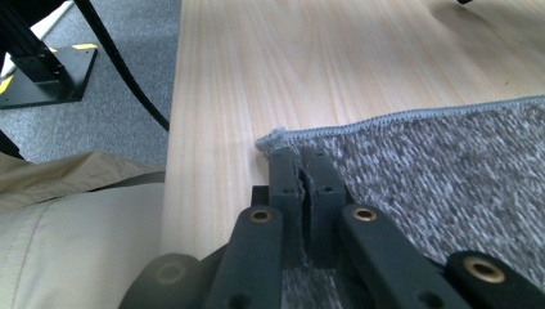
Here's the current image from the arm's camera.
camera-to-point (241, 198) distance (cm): 11.7
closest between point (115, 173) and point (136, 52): point (115, 173)
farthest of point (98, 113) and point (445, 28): point (98, 113)
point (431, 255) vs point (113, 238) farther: point (113, 238)
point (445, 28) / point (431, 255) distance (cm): 15.5
